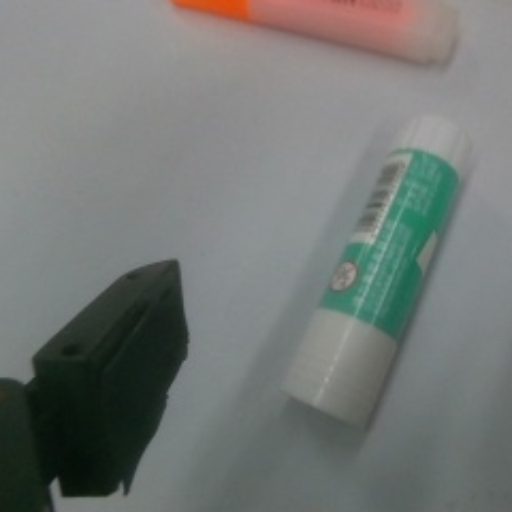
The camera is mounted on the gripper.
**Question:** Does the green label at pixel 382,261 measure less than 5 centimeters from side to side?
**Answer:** Yes.

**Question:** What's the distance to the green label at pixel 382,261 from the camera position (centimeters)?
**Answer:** 13.1

